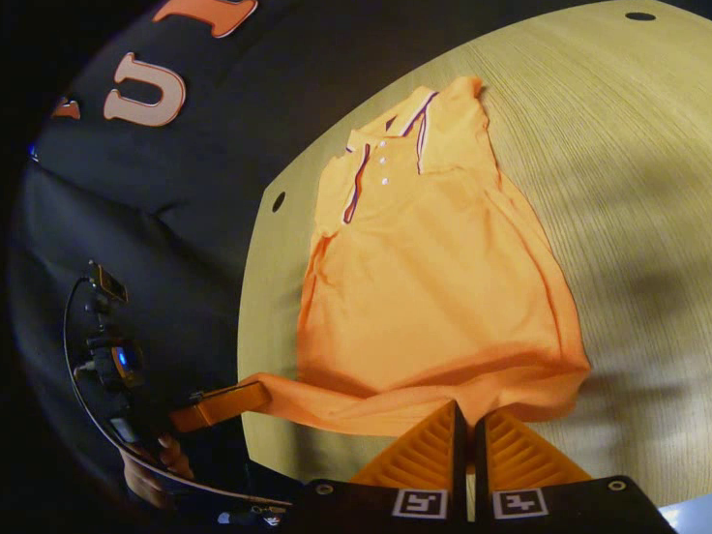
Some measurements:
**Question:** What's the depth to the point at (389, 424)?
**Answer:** Looks like 7.1 in.

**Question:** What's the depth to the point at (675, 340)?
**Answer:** Looks like 3.7 in.

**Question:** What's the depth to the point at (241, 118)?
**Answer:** Looks like 24.1 in.

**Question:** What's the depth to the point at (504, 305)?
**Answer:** Looks like 7.3 in.

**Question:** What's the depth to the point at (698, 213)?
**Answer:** Looks like 3.8 in.

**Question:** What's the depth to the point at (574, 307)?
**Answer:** Looks like 5.9 in.

